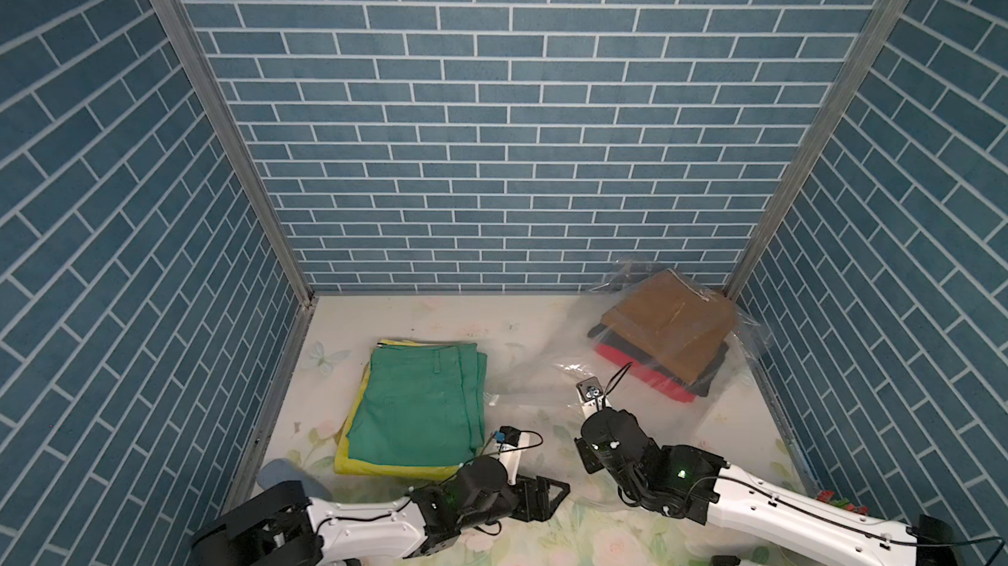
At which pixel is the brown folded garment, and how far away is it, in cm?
(667, 317), 107.6 cm
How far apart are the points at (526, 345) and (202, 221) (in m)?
0.72
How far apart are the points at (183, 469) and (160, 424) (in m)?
0.10
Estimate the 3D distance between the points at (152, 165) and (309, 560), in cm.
68.8
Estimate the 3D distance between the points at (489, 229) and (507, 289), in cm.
21.0
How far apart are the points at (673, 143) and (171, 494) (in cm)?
115.2
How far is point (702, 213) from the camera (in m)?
1.08
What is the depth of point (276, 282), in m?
1.14
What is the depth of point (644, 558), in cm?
81.3
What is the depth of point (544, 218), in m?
1.08
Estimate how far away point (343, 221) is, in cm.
109.4
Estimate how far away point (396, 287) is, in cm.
125.9
